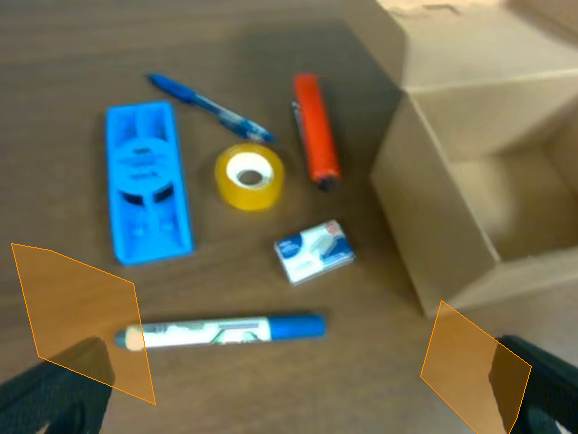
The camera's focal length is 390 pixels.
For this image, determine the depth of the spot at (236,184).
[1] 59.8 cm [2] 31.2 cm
[2]
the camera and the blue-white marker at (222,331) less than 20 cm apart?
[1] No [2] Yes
[1]
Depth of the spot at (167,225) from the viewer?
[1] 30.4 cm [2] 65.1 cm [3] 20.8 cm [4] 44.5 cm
[1]
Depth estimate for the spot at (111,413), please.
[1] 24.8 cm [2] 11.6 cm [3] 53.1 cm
[1]
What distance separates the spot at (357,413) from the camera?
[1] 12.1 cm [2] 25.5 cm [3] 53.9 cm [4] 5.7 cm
[2]
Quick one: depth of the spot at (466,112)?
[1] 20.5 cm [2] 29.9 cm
[2]
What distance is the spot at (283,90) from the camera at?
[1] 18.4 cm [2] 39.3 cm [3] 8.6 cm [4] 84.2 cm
[2]
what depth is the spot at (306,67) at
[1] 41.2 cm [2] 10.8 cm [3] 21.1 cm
[1]
